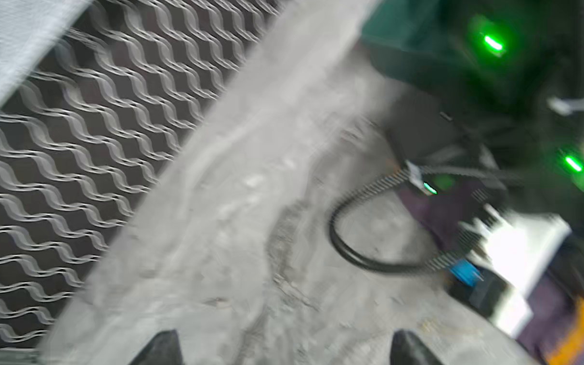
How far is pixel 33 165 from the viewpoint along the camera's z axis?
543mm

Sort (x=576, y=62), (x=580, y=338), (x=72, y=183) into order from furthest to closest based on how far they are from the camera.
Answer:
(x=72, y=183) → (x=580, y=338) → (x=576, y=62)

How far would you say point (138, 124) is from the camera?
25.07 inches

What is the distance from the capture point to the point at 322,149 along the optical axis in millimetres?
507

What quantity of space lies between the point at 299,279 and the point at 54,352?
1.649 feet

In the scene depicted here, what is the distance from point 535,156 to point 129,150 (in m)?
0.645

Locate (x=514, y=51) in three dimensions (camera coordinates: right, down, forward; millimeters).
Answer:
(127, -71, 186)

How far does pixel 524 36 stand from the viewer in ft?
0.589

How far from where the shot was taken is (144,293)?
0.555m

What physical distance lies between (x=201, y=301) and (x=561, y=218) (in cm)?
44.1

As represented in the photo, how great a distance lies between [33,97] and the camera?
0.512 metres

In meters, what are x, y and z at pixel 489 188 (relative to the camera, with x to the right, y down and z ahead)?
(0.162, 0.004, 0.270)

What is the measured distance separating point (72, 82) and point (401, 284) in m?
0.590

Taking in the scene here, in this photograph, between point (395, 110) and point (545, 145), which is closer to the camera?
point (545, 145)

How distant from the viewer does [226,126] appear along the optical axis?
0.640 m

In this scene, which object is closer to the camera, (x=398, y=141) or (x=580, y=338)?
(x=398, y=141)

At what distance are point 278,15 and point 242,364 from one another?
2.112 feet

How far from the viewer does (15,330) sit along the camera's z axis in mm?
607

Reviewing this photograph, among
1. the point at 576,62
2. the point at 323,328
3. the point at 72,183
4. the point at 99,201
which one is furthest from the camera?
the point at 99,201

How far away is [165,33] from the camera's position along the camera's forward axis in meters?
0.615

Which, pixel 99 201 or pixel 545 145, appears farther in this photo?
pixel 99 201

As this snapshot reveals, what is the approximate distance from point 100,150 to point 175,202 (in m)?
0.167

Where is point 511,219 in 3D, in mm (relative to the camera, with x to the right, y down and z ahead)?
(172, 27, 261)
